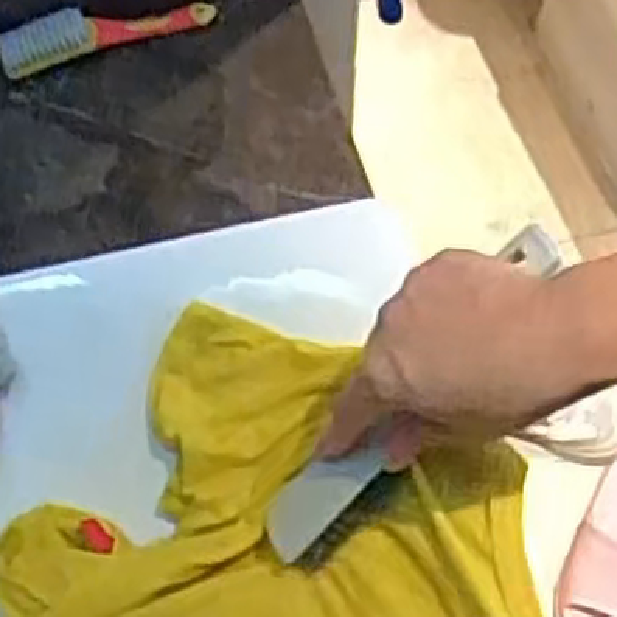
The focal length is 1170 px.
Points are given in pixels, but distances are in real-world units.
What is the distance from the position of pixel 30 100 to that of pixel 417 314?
451 millimetres

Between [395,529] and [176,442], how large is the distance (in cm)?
12.2

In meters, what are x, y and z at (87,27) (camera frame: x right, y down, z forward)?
(-0.162, -0.207, 0.849)

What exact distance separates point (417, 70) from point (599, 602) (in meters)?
0.736

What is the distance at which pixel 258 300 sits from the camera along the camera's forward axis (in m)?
0.666

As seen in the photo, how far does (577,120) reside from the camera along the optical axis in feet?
5.281

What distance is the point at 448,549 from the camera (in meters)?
0.558

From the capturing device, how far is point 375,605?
57.1cm

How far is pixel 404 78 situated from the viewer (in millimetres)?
1604

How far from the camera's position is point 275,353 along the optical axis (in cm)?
60.5

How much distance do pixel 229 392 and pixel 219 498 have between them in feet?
0.179

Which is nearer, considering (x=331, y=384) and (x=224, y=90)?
(x=331, y=384)

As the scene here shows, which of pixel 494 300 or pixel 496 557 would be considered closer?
pixel 494 300

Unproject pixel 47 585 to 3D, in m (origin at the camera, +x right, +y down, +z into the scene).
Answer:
(-0.132, 0.139, 0.591)

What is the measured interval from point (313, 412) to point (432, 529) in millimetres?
86

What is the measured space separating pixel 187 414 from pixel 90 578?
0.097 meters

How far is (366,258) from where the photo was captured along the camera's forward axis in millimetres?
662

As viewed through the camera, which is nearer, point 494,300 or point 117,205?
point 494,300

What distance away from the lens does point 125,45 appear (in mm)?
864

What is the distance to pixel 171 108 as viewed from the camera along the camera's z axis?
84.5cm

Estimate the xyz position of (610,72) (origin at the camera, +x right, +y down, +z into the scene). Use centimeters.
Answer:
(38.0, -29.9, 149.2)

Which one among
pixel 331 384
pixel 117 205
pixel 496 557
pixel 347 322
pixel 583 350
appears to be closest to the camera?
pixel 583 350

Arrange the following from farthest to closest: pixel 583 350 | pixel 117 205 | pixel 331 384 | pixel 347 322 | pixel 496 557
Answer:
pixel 117 205, pixel 347 322, pixel 331 384, pixel 496 557, pixel 583 350
